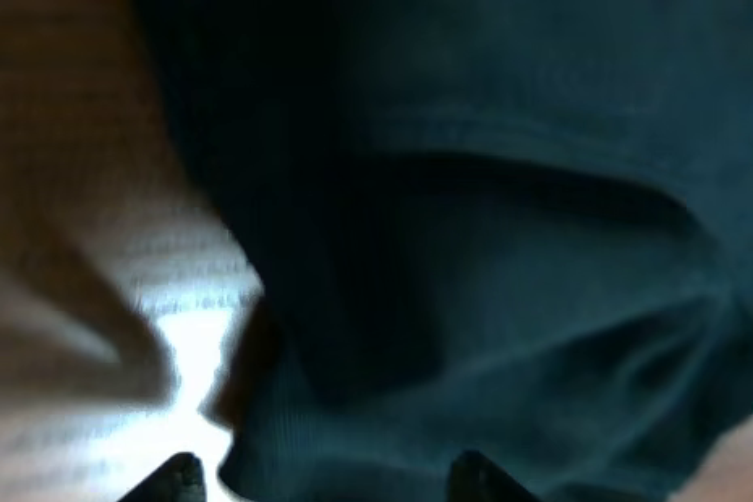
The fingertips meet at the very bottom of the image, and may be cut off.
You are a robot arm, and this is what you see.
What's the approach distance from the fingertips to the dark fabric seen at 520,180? Approximately 1.7 in.
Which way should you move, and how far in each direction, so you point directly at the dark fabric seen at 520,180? Correction is 1.7 in right and 1.7 in up.
